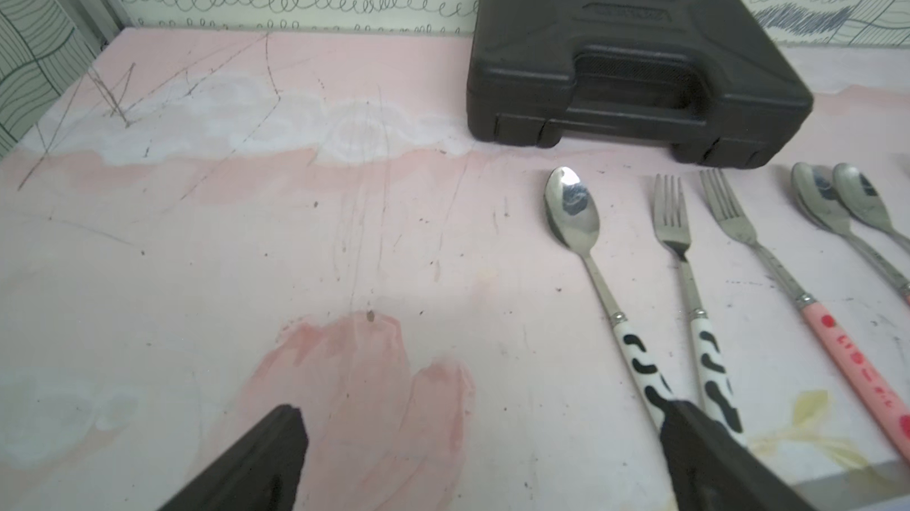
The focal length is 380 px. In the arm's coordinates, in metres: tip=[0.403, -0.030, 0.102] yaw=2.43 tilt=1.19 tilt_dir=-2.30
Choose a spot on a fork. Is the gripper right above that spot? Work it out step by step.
Fork: pixel (892, 416)
Spot straight below the gripper: (476, 485)
Error right in the image ≈ 0.205 m
Error up in the image ≈ 0.026 m
Image right, in the arm's axes = (cos(yaw), sin(yaw)) = (cos(2.43), sin(2.43)) = (-0.757, 0.653)
Image up, in the arm's axes = (-sin(yaw), cos(yaw)) = (-0.653, -0.757)
Move = error right × image right + error up × image up = 0.205 × (-0.757, 0.653) + 0.026 × (-0.653, -0.757) = (-0.172, 0.114) m
Goal = tip + move = (0.403, -0.030) + (-0.172, 0.114) = (0.231, 0.084) m
Length of the move = √((-0.172)² + 0.114²) = 0.206 m
Lined up (within 0.02 m)? 0.206 ≥ 0.02, so no
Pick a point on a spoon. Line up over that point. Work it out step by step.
Spoon: pixel (855, 189)
Spot straight below the gripper: (476, 485)
Error right in the image ≈ 0.275 m
Error up in the image ≈ 0.168 m
Image right, in the arm's axes = (cos(yaw), sin(yaw)) = (cos(2.43), sin(2.43)) = (-0.757, 0.653)
Image up, in the arm's axes = (-sin(yaw), cos(yaw)) = (-0.653, -0.757)
Move = error right × image right + error up × image up = 0.275 × (-0.757, 0.653) + 0.168 × (-0.653, -0.757) = (-0.318, 0.052) m
Goal = tip + move = (0.403, -0.030) + (-0.318, 0.052) = (0.085, 0.022) m
Length of the move = √((-0.318)² + 0.052²) = 0.322 m
Lined up to begin with (within 0.02 m)? 0.322 ≥ 0.02, so no
